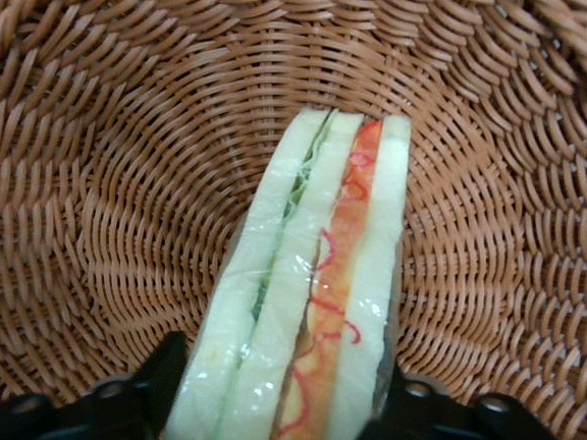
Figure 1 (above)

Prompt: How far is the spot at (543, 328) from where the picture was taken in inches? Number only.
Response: 6.7

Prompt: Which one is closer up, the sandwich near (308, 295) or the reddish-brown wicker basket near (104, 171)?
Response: sandwich

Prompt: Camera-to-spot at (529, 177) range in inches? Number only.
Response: 6.3

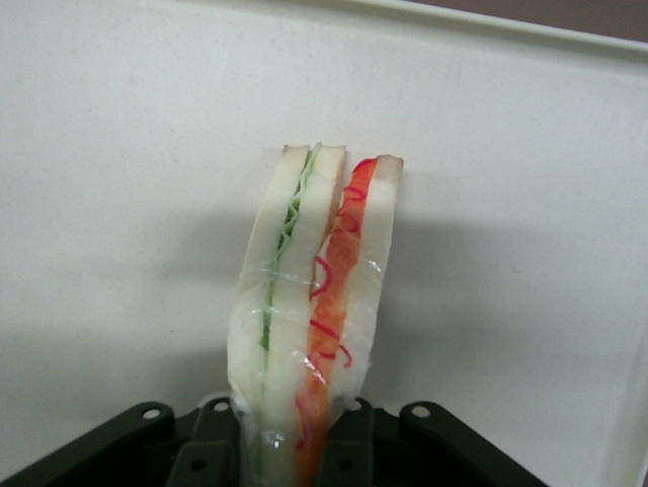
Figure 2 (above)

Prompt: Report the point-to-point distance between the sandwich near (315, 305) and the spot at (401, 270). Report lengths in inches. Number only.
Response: 3.3

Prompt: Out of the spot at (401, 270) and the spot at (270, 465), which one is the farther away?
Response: spot at (401, 270)

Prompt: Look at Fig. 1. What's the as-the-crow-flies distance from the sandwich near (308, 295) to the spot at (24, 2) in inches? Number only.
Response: 5.5

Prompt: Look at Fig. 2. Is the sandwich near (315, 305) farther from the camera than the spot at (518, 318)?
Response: no

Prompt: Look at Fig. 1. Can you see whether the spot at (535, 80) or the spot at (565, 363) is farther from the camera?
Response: spot at (565, 363)

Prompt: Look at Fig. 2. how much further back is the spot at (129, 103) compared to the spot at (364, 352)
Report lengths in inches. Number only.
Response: 2.0

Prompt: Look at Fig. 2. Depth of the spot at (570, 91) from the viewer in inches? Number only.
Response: 7.0

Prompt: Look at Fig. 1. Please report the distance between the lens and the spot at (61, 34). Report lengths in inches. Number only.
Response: 6.0

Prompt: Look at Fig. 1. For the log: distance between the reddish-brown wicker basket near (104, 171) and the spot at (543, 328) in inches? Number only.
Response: 8.5

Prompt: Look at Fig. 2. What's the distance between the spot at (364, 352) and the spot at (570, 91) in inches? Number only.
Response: 6.2

